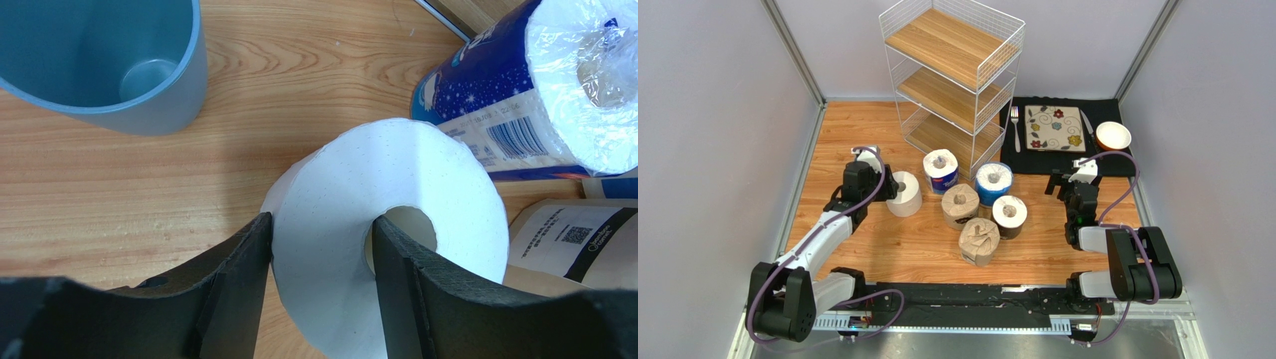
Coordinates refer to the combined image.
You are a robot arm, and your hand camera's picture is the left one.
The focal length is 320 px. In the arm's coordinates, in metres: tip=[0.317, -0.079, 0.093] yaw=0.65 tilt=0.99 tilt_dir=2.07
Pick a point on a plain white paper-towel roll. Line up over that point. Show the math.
Plain white paper-towel roll: at (359, 180)
Spot straight below the gripper: (321, 224)
Offset right in the picture ≈ 0.012 m
Offset up in the picture ≈ 0.019 m
Picture right, in the arm's axes = (cos(yaw), sin(yaw)) = (cos(0.65), sin(0.65)) = (0.796, 0.605)
Picture up, in the arm's axes = (-sin(yaw), cos(yaw)) = (-0.605, 0.796)
Move = offset right × picture right + offset up × picture up = 0.012 × (0.796, 0.605) + 0.019 × (-0.605, 0.796) = (-0.002, 0.022) m
New position = tip + move = (0.317, -0.079) + (-0.002, 0.022) = (0.315, -0.057) m
Distance to move = √((-0.002)² + 0.022²) = 0.022 m
Lined up already (within 0.02 m)? 0.022 ≥ 0.02, so no
